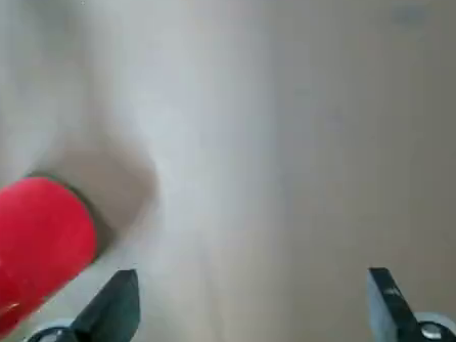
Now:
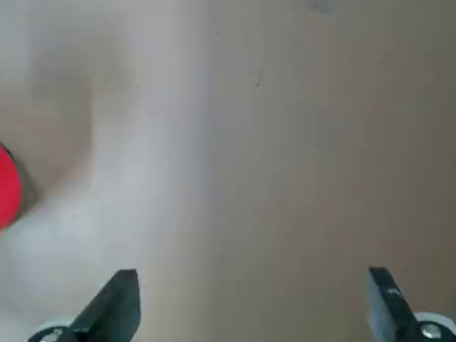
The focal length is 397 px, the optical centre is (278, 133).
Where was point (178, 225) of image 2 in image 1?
[253, 265]
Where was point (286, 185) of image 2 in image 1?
[371, 227]
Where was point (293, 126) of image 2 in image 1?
[378, 161]
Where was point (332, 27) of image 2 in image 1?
[425, 40]
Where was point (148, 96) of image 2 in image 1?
[211, 132]
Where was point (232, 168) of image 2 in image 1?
[308, 208]
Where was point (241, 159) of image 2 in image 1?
[318, 198]
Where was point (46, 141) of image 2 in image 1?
[114, 181]
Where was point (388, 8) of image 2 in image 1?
out of view
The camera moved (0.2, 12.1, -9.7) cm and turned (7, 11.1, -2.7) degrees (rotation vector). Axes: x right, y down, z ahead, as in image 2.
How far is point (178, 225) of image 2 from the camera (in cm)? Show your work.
In image 1: (253, 265)
Lens distortion: small
With the camera's turn undone = (253, 265) rotated by (-7, -11.1, 2.7) degrees = (162, 324)
Shift in y = 324 - 225 = 99 px
Pixels from centre = 324 - 133 = 191 px
Depth = (focal length * move down - pixels from centre * move ahead) / shift = (397 * 12.1 - 191 * (-9.7)) / 99 = (4803.7 - (-1852.7)) / 99 = 6656.4 / 99 = 67.2 cm
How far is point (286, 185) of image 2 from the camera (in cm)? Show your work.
In image 1: (371, 227)
Lens distortion: small
With the camera's turn undone = (371, 227) rotated by (-7, -11.1, 2.7) degrees = (289, 280)
Shift in y = 280 - 185 = 95 px
Pixels from centre = 280 - 133 = 147 px
Depth = (focal length * move down - pixels from centre * move ahead) / shift = (397 * 12.1 - 147 * (-9.7)) / 95 = (4803.7 - (-1425.9)) / 95 = 6229.6 / 95 = 65.6 cm
